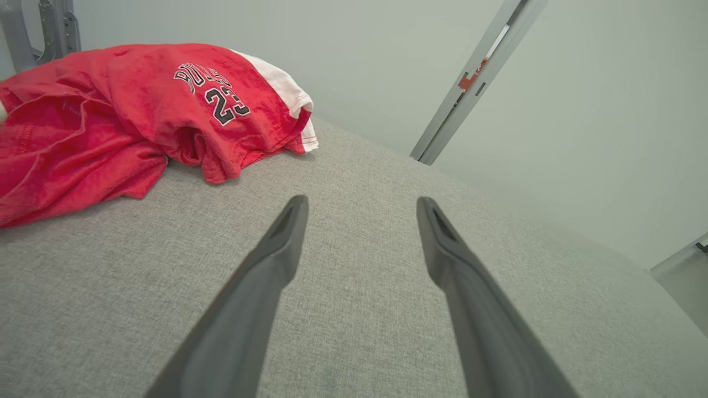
Q: What's the distance between pixel [331, 182] and pixel [532, 50]?
A) 217.1 cm
B) 115.4 cm
C) 61.3 cm
D) 32.6 cm
A: C
Q: Straight-line distance, pixel [99, 205] to the garment at [127, 116]?
A) 7.1 cm
B) 13.3 cm
A: A
Q: Where along the depth axis is pixel [206, 60], counting from the camera?
A) 52.9 cm
B) 26.2 cm
A: B
Q: The garment at [127, 116] further away than pixel [532, 50]?
A) No
B) Yes
A: A
